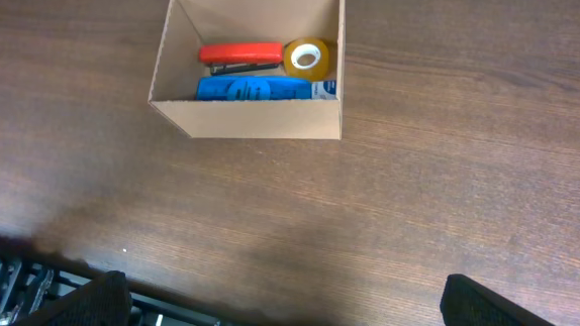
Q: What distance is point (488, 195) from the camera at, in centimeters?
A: 34.8 cm
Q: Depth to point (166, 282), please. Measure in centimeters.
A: 37.6 cm
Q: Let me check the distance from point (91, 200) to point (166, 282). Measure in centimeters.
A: 15.3 cm
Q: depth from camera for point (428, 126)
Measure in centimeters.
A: 38.0 cm
